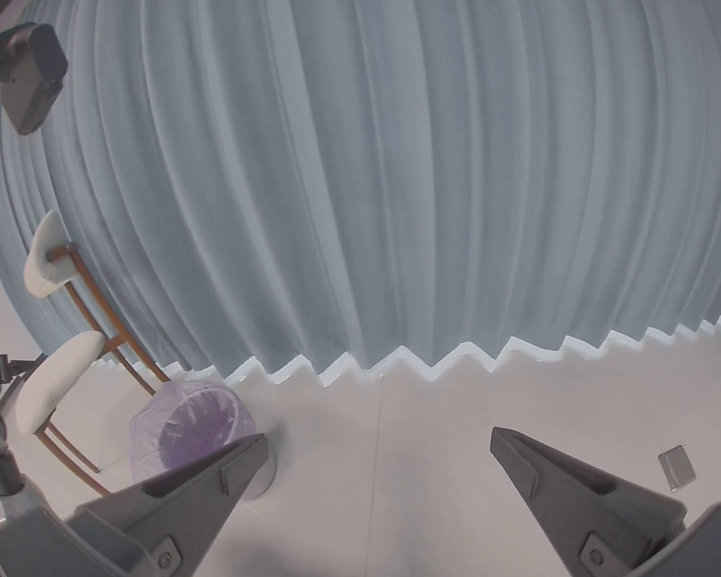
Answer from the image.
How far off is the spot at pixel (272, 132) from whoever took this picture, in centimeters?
50.6
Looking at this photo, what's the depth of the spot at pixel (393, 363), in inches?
31.7
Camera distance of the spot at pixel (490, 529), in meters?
0.307
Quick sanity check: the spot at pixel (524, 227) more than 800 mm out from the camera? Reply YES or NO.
NO
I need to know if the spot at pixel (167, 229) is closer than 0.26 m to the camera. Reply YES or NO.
NO
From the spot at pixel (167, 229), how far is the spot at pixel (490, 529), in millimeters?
1109
